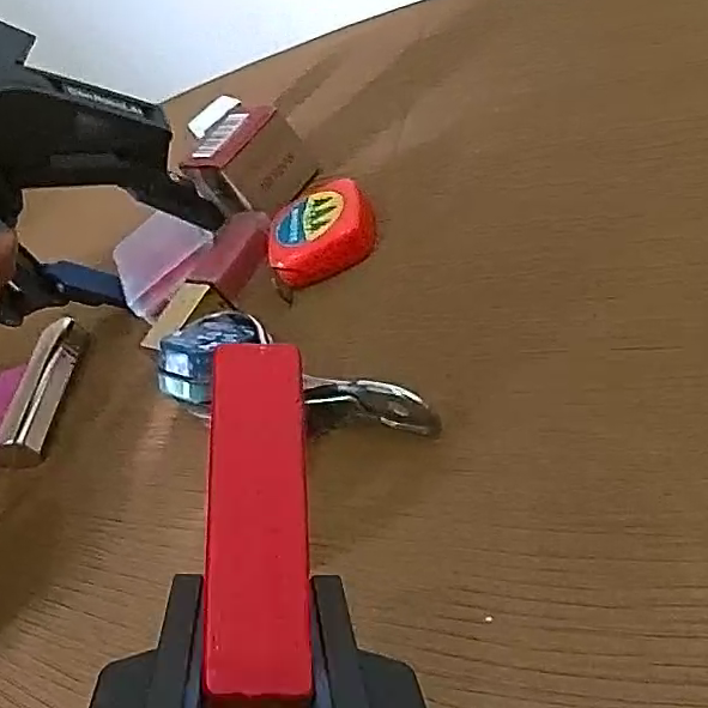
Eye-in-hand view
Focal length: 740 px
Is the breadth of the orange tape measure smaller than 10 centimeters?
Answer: yes
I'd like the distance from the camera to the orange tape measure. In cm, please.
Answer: 29.0
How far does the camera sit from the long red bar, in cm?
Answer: 10.3
